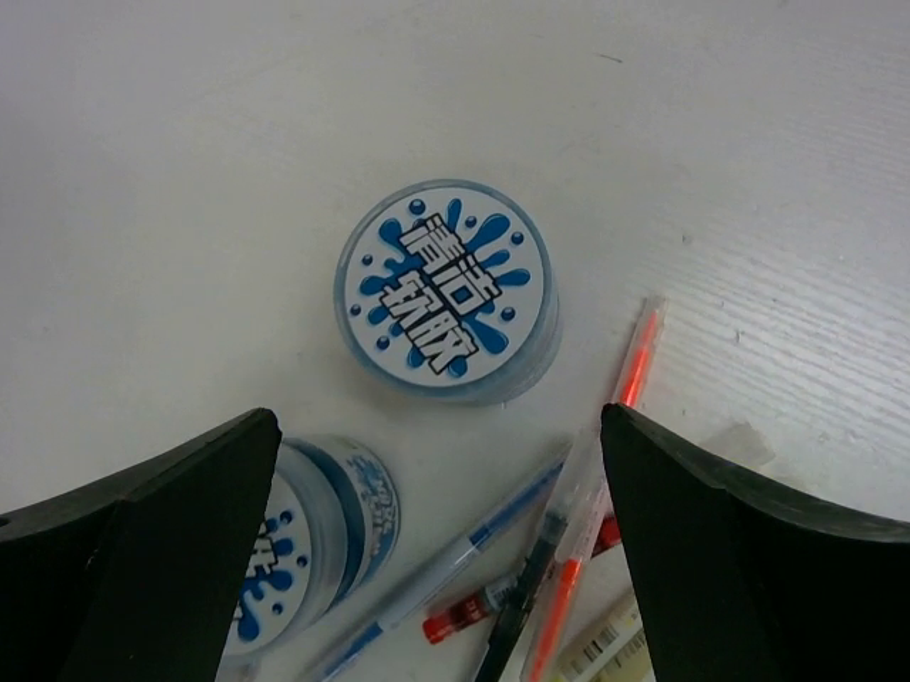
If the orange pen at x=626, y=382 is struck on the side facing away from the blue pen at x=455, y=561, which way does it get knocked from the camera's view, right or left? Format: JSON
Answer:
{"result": "left"}
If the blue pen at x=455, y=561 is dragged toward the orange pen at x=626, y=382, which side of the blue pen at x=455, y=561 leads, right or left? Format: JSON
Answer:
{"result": "right"}
